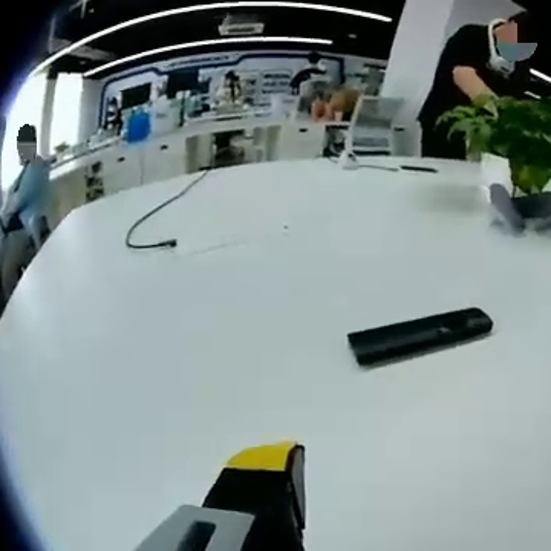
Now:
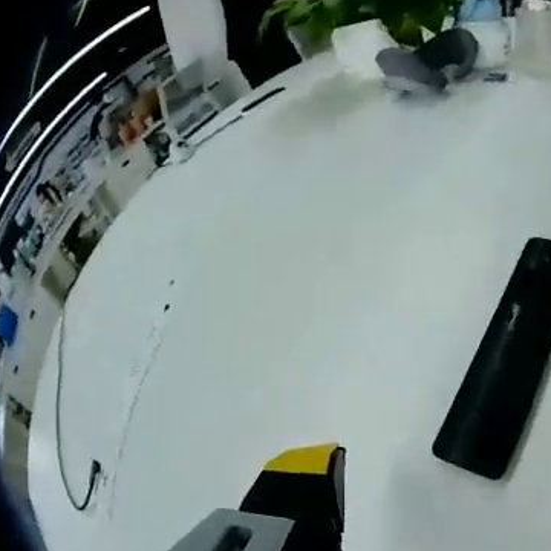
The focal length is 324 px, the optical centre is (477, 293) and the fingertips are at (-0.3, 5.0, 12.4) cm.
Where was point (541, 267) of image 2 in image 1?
[471, 326]
